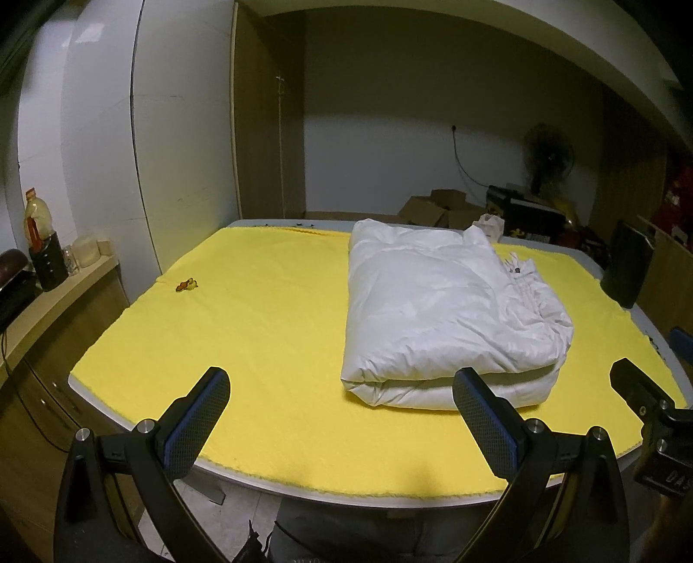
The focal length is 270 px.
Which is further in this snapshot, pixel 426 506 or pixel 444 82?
pixel 444 82

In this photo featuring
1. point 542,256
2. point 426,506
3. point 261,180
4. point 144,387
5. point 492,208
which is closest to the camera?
point 426,506

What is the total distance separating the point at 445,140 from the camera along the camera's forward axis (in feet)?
6.15

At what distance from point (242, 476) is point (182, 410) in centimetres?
23.0

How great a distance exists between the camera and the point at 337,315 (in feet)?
1.56

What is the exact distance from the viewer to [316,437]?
0.28 meters

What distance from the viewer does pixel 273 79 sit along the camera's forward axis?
1.18 meters

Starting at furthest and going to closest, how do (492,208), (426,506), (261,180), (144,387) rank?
(492,208) → (261,180) → (144,387) → (426,506)

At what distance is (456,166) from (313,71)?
4.888ft

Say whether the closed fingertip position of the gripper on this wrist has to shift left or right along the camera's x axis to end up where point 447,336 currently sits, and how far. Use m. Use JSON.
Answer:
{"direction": "right", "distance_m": 0.106}

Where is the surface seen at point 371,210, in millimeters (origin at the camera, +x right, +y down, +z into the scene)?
(249, -758, 2347)

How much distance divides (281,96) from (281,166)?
49.3cm

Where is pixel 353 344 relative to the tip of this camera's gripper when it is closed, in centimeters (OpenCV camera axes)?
(1.1, 2.5, 17.8)

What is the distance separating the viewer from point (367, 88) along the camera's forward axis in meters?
1.74

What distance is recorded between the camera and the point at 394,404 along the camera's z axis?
0.30m

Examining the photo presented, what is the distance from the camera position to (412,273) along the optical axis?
1.076ft

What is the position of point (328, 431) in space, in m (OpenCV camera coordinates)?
(-0.018, 0.163, 0.286)

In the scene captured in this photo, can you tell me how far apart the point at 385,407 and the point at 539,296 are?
9.90 inches

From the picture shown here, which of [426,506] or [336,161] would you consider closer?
[426,506]

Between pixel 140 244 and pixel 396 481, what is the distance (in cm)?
81.5

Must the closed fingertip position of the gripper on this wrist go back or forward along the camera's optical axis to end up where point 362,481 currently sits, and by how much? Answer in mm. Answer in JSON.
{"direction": "forward", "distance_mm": 102}

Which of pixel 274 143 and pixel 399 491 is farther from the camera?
pixel 274 143

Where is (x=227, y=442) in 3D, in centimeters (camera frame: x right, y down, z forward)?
(-14.0, 17.9, 26.3)

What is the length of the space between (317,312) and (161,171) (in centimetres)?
61.8

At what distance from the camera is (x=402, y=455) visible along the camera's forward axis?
0.26 metres

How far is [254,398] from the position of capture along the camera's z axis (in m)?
0.32

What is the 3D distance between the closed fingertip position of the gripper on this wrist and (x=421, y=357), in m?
0.15
